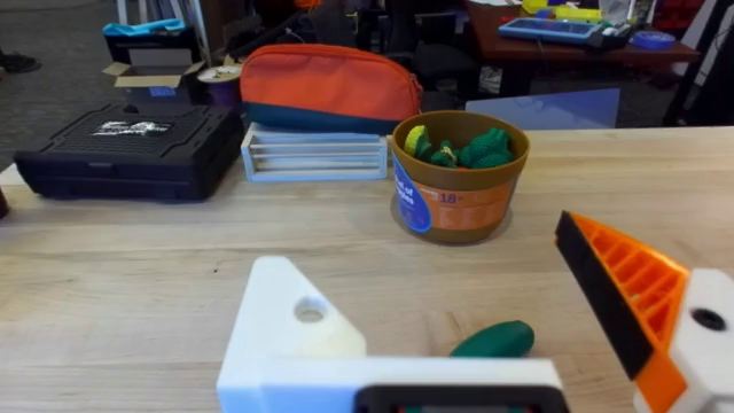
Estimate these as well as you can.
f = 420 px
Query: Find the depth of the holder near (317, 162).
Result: 56.1 centimeters
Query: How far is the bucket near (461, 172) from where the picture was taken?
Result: 38.0 centimeters
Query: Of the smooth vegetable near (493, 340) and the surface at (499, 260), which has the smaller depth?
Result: the smooth vegetable near (493, 340)
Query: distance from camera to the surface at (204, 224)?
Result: 48.3 centimeters
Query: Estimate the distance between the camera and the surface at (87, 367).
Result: 33.4 centimeters
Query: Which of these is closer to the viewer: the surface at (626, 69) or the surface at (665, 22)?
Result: the surface at (665, 22)
